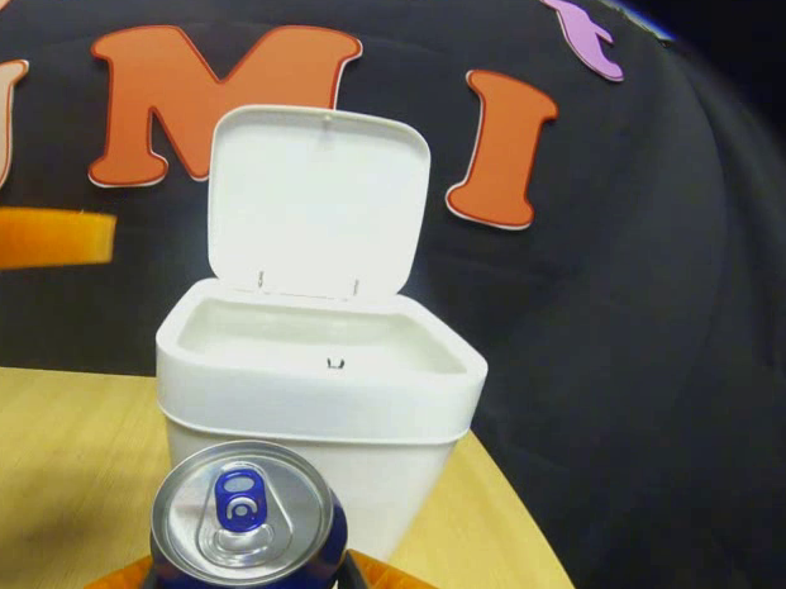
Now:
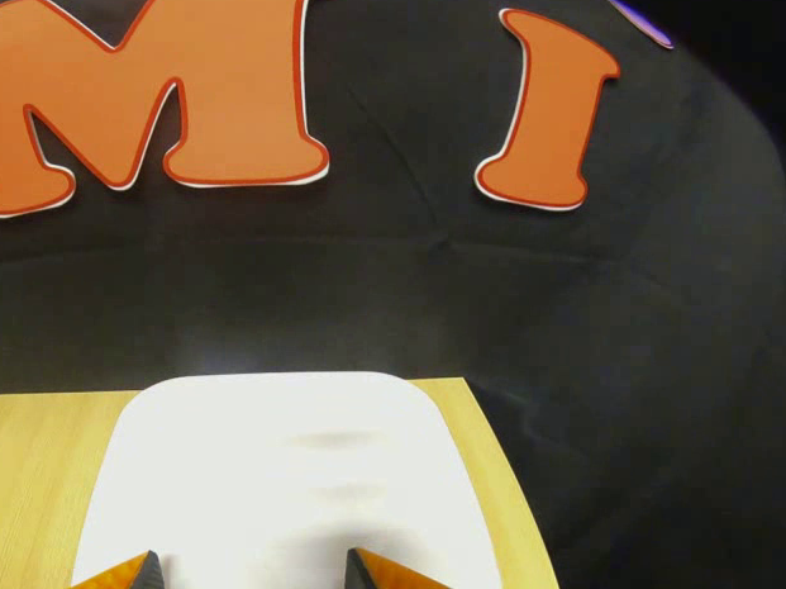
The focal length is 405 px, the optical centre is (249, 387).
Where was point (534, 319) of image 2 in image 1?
[502, 328]
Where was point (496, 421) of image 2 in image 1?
[480, 432]
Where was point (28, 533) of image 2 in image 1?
[32, 465]
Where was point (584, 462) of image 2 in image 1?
[561, 470]
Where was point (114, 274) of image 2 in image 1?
[172, 251]
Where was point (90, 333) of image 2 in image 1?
[134, 306]
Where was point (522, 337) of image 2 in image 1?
[493, 346]
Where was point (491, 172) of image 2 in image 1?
[457, 196]
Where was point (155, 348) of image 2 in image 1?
hidden
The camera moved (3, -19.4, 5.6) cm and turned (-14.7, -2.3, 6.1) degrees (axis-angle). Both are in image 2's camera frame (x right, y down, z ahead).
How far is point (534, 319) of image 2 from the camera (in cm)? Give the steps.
Match in image 1: (502, 328)
Lens distortion: too large to triangulate
Depth: about 45.9 cm
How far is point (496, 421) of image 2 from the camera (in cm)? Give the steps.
Match in image 1: (480, 432)
Lens distortion: too large to triangulate
Depth: about 62.9 cm
